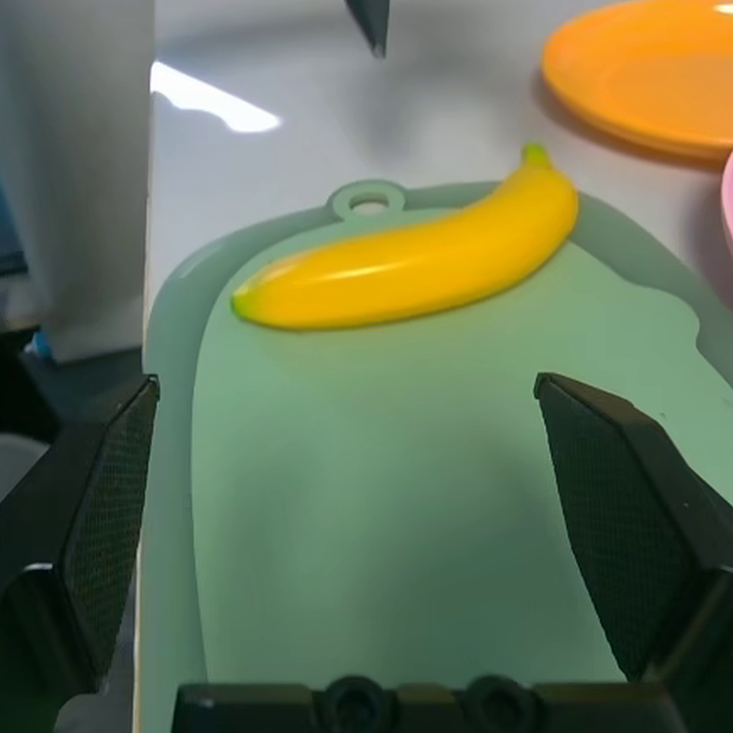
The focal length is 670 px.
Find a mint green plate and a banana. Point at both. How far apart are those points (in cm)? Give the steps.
Mint green plate: at (353, 511), depth ~ 21.6 cm
Banana: at (438, 265), depth ~ 25.7 cm
Offset in the image plane ~ 9.3 cm
Depth offset = 25.7 - 21.6 = 4.1 cm
Straight-line distance = sqrt(offset in the image plane**2 + depth offset**2) = sqrt(9.3**2 + 4.1**2) = 10.2 cm
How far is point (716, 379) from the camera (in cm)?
23.1
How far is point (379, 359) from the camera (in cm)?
26.1
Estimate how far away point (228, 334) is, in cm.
28.0
